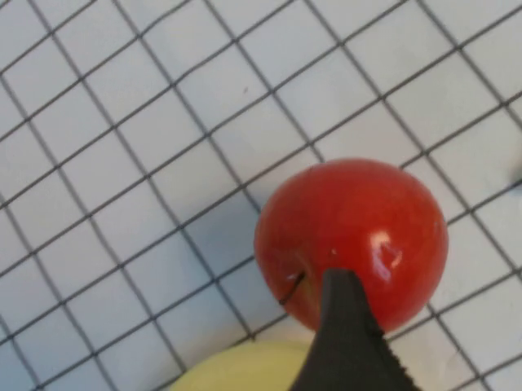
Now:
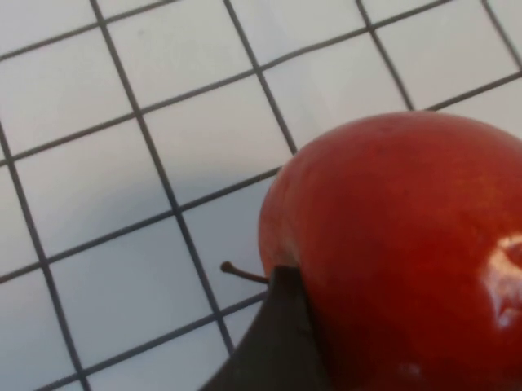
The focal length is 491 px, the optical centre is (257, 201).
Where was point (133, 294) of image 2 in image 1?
[109, 176]
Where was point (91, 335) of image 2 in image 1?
[94, 201]
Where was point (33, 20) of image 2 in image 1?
[21, 29]
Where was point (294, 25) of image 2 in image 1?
out of view
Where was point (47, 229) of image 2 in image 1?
[59, 150]
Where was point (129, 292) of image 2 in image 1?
[107, 175]
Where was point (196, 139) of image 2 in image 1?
[120, 79]
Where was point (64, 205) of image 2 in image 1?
[63, 135]
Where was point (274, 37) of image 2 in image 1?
[151, 0]
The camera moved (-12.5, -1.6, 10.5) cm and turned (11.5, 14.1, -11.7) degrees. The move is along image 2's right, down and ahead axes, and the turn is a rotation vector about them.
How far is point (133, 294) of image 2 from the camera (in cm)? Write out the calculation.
In image 1: (109, 176)
Lens distortion: small
With the camera's turn undone = (109, 176) rotated by (-11.5, -14.1, 11.7) degrees = (-38, 231)
Shift in x = -38 - 133 = -171 px
Pixels from centre = -38 - 257 = -295 px
Depth = (focal length × move right - pixels from centre × move ahead) / shift = (491 × (-12.5) - (-295) × 10.5) / (-171) = (-6137.5 - (-3097.5)) / (-171) = -3040 / (-171) = 17.8 cm
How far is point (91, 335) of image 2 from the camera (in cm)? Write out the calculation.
In image 1: (94, 201)
Lens distortion: small
With the camera's turn undone = (94, 201) rotated by (-11.5, -14.1, 11.7) degrees = (-65, 255)
Shift in x = -65 - 91 = -156 px
Pixels from centre = -65 - 257 = -322 px
Depth = (focal length × move right - pixels from centre × move ahead) / shift = (491 × (-12.5) - (-322) × 10.5) / (-156) = (-6137.5 - (-3381)) / (-156) = -2756.5 / (-156) = 17.7 cm
